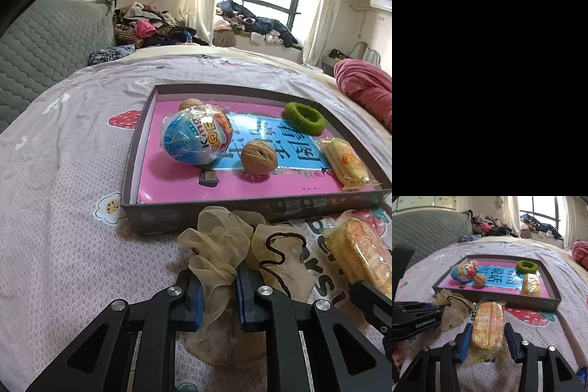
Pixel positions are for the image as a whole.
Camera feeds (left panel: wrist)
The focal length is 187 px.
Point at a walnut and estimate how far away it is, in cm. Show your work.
Location: (259, 157)
Opposite edges: (250, 141), (267, 174)
Size in pixels = √((267 - 250)² + (174 - 141)²) = 37 px
Real size ≈ 3.4 cm
Distance = focal length × real size / size in pixels = 187 × 3.4 / 37 = 17.2 cm
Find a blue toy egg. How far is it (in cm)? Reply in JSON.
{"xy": [196, 137], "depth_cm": 13.8}
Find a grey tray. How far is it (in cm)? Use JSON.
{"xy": [255, 208], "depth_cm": 12.8}
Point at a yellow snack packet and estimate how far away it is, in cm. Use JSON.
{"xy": [344, 161], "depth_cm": 18.1}
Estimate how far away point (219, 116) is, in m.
0.149
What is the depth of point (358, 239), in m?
0.104
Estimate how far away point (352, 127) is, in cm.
32.3
